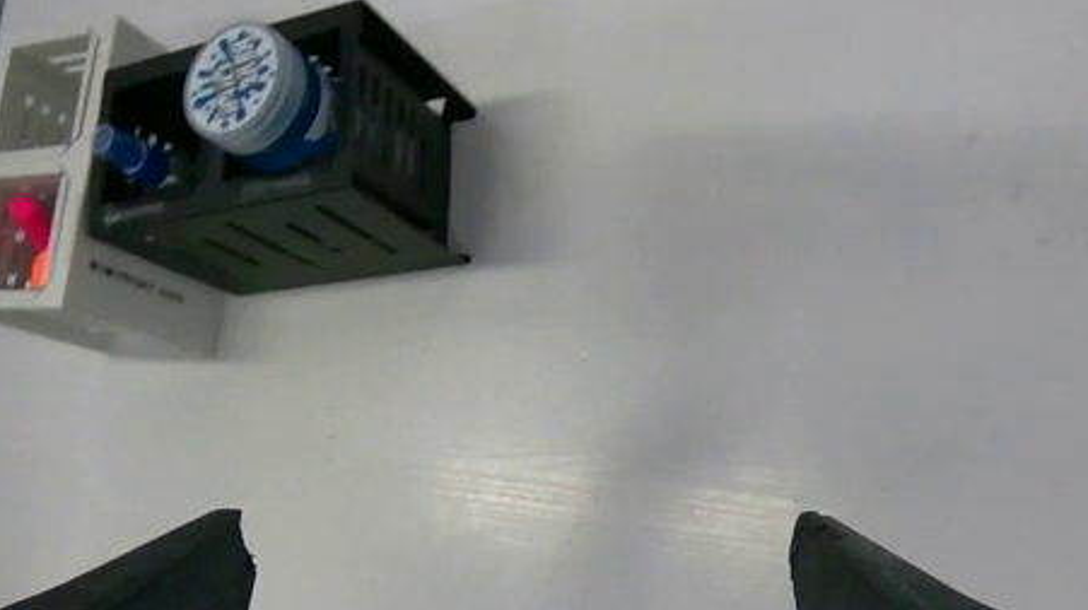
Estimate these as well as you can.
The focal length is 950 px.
### The blue-capped bottle at pixel (x=256, y=100) — how wide is it in reality?
8.3 cm

### which of the blue-capped bottle at pixel (x=256, y=100) and the white organizer at pixel (x=102, y=297) does the camera see from farther away
the white organizer

### distance from camera to the black organizer at pixel (x=365, y=213)?
50.9 cm

